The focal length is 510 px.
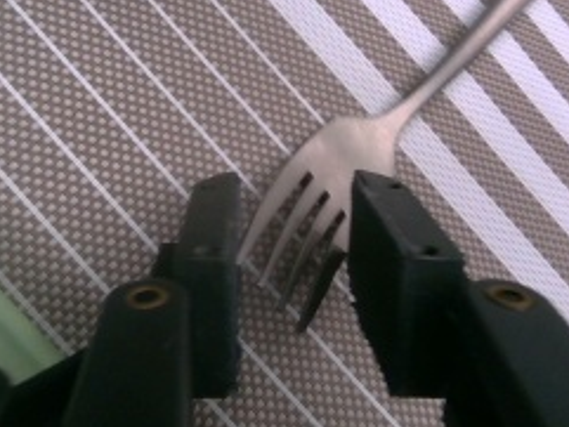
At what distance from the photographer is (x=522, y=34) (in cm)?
15.2

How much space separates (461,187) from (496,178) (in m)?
0.012

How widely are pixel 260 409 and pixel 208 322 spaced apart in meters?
0.042

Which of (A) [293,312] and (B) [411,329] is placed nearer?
(B) [411,329]

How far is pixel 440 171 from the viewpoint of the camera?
13.3 centimetres

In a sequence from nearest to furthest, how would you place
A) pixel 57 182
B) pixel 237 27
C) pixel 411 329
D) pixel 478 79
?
pixel 411 329 → pixel 57 182 → pixel 237 27 → pixel 478 79

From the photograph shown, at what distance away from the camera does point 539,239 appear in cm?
14.1

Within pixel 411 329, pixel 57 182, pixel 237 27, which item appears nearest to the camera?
pixel 411 329

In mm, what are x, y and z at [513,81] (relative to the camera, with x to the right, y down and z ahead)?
(65, -38, 148)

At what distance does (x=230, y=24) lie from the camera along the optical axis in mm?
119

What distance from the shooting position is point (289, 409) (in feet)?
0.355

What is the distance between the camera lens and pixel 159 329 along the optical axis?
6.2 centimetres

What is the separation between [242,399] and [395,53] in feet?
0.305

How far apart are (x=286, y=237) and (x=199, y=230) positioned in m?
0.040

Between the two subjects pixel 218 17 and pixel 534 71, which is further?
pixel 534 71

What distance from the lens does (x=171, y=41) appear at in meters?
0.113

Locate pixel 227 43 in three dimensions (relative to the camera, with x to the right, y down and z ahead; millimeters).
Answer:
(-13, -40, 118)

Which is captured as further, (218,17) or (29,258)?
(218,17)

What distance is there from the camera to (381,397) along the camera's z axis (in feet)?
0.383

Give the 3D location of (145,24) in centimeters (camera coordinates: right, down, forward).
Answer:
(-3.1, -4.2, 11.1)

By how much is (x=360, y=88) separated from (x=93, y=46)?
64mm

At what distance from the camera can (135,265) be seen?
0.334 ft

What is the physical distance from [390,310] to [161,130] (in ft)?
0.200
